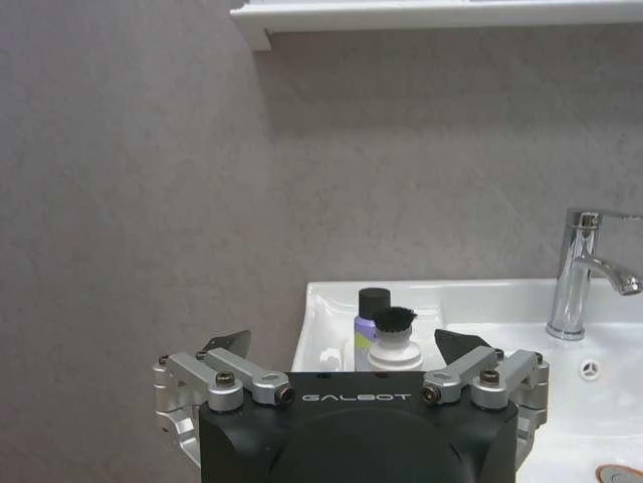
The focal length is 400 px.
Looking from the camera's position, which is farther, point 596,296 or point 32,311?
point 32,311

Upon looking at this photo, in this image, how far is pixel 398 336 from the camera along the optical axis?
278 mm

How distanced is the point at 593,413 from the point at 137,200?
0.75 metres

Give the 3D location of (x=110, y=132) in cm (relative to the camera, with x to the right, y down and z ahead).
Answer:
(-34.2, -18.5, 62.9)

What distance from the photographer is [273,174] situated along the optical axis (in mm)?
633

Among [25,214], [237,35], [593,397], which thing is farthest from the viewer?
[25,214]

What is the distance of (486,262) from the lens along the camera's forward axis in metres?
0.65

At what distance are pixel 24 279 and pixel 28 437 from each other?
1.011 feet

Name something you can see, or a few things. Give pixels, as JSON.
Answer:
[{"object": "shampoo", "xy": [370, 317]}]

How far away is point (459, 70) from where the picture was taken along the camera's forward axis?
1.957 feet

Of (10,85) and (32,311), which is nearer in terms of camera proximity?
(10,85)

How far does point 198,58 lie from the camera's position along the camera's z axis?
0.60m

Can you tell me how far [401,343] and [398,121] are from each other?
429 millimetres

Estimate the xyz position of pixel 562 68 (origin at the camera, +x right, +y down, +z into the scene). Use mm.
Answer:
(363, -271, 591)

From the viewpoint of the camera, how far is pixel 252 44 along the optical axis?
1.894ft

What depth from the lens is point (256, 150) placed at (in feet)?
2.06

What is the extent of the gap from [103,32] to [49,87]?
0.406ft

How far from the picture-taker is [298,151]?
0.62 meters
